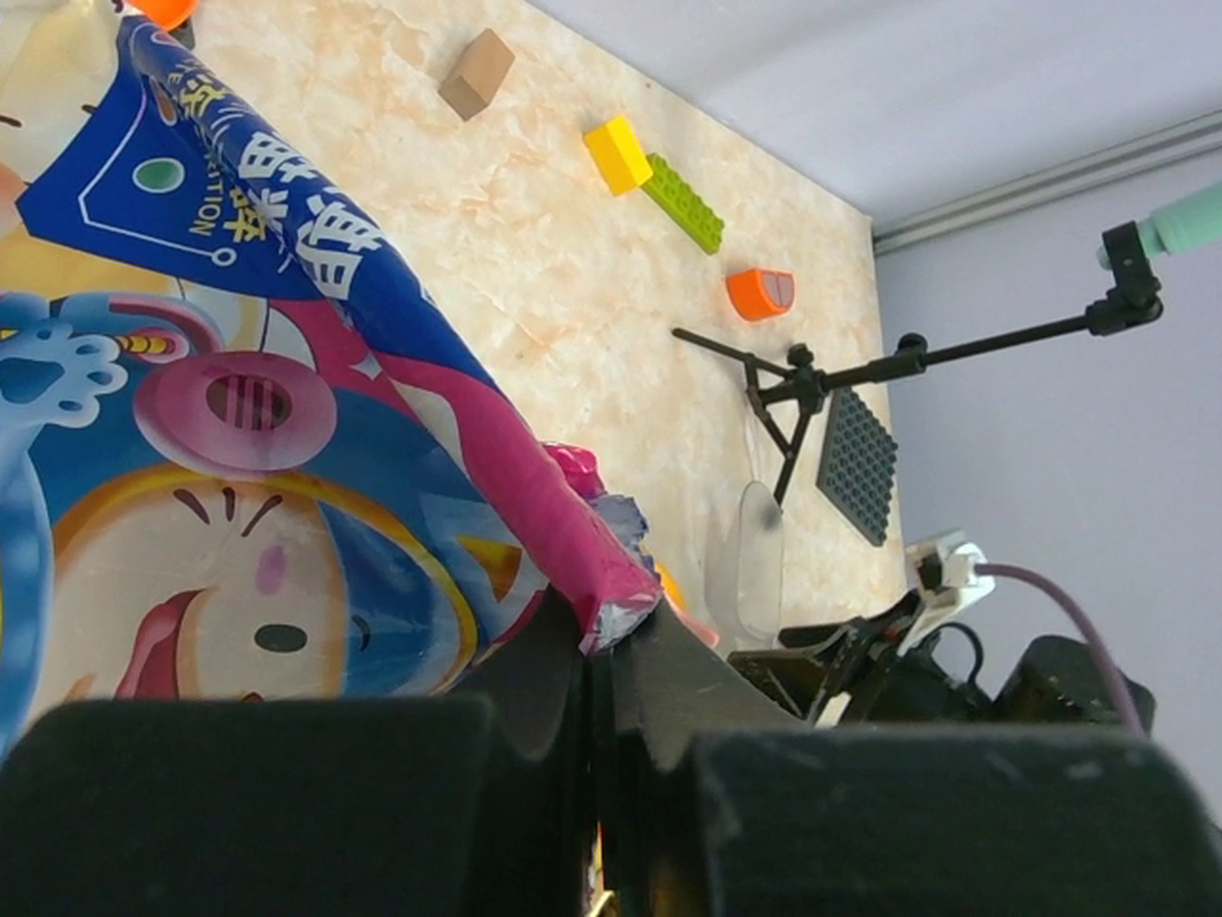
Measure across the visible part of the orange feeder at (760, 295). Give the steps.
Physical size: about 5.9 cm
Endpoints: (730, 295), (793, 295)
Size in the image = 793 - 730 = 63 px
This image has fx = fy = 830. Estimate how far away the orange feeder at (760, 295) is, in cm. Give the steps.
Distance = focal length * physical size / size in the image = 830 * 5.9 / 63 = 77.7 cm
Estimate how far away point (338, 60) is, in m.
0.464
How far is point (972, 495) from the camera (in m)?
0.932
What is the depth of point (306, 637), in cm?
14.7
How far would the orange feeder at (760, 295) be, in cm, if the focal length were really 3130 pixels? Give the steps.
Distance = focal length * physical size / size in the image = 3130 * 5.9 / 63 = 293.1 cm
